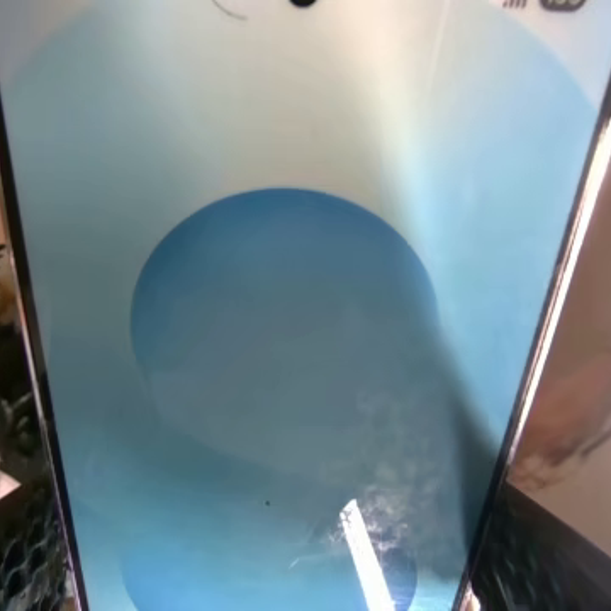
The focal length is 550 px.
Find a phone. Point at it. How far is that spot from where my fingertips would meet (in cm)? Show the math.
Where the fingertips would meet: pixel (267, 501), depth: about 9.5 cm
Phone: pixel (299, 168), depth: about 6.3 cm
Forward = object depth - fingertip depth = 6.3 - 9.5 = -3.2 cm
Right of the fingertips: about 0.4 cm
Down from the fingertips: about -5.0 cm
Total distance = sqrt(forward^2 + right^2 + down^2) = sqrt((-3.2)^2 + 0.4^2 + (-5.0)^2) = 5.9 cm
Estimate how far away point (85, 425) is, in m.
0.08
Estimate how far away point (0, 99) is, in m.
0.06
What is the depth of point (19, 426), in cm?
45.5
